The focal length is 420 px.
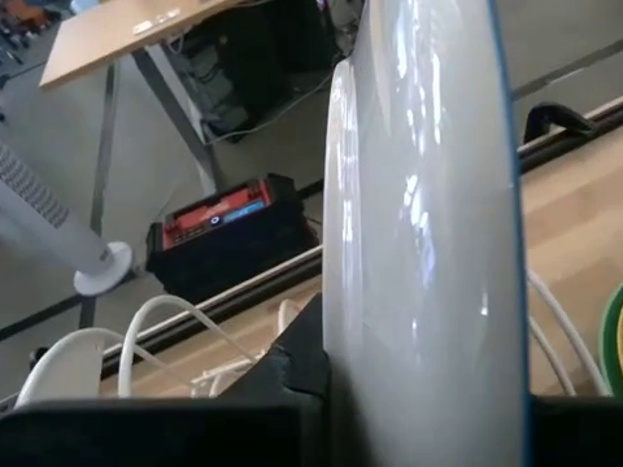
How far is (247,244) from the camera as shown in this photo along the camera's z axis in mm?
1353

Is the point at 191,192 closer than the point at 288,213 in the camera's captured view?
No

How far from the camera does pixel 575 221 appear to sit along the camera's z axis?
0.445 meters

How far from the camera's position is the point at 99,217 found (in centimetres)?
223.4

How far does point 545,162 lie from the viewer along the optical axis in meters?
0.506

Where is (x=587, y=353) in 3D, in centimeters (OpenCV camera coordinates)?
(22.1, 9.6, 33.3)

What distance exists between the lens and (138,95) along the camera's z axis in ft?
10.095

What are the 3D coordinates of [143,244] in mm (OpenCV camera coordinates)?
(-791, 52, 1974)

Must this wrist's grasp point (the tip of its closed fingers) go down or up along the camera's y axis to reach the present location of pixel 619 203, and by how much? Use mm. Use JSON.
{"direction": "up", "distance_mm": 53}

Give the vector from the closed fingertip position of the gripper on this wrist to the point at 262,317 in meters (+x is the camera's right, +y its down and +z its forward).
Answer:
(-0.067, 0.077, 0.375)

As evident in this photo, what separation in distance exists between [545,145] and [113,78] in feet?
12.120

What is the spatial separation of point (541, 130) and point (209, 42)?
1.810 metres

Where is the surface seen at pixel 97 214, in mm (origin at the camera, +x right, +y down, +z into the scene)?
(-1147, -101, 2252)

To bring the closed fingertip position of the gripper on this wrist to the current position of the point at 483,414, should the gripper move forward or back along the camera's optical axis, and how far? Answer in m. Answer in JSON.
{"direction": "back", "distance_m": 0.065}

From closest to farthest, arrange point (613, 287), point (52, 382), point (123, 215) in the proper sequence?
point (52, 382) < point (613, 287) < point (123, 215)

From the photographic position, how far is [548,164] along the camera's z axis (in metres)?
0.503

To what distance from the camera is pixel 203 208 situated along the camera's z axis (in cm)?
137.7

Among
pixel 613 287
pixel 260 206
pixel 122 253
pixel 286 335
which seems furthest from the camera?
pixel 122 253

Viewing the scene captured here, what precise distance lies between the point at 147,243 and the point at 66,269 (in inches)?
37.93

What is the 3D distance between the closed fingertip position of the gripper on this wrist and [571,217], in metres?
0.436

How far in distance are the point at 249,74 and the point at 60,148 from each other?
1.613 metres

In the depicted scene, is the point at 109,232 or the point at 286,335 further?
the point at 109,232

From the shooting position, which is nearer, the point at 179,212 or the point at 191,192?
the point at 179,212

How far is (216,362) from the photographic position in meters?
0.464

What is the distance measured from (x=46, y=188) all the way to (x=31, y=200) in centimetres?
8.2

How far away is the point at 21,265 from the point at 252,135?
1.386m

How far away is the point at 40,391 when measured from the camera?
219 millimetres
